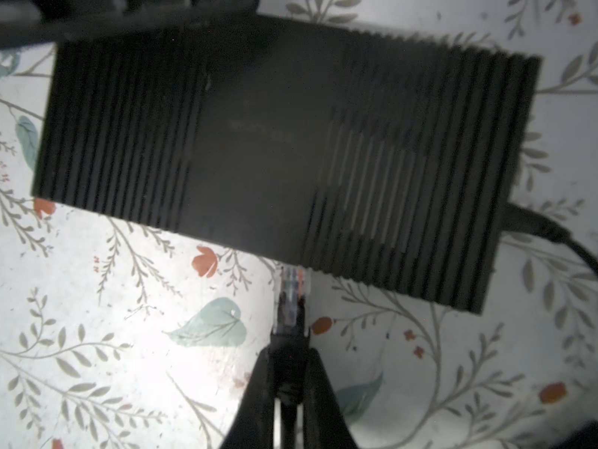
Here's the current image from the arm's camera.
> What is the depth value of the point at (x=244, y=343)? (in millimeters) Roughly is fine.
102 millimetres
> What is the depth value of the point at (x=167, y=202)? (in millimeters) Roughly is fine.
94 millimetres
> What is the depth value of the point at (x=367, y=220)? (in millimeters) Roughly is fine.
86 millimetres
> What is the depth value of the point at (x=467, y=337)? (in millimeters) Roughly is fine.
96 millimetres
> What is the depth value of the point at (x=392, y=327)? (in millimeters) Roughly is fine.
98 millimetres
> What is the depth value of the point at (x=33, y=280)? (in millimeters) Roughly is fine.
108 millimetres
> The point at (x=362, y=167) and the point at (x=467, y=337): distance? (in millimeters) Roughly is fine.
71 millimetres
